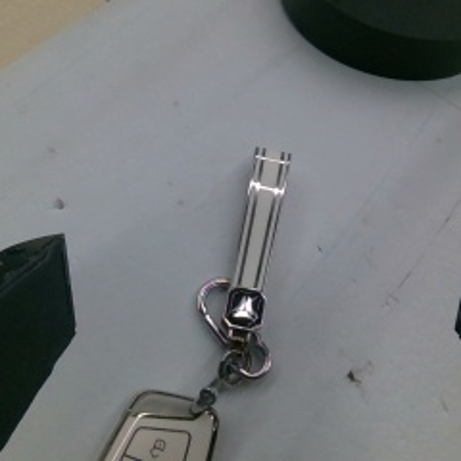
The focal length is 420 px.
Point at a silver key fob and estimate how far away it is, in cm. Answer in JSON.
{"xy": [162, 433], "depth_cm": 14.8}
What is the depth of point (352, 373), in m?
0.17
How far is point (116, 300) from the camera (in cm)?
18.4
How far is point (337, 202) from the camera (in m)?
0.21
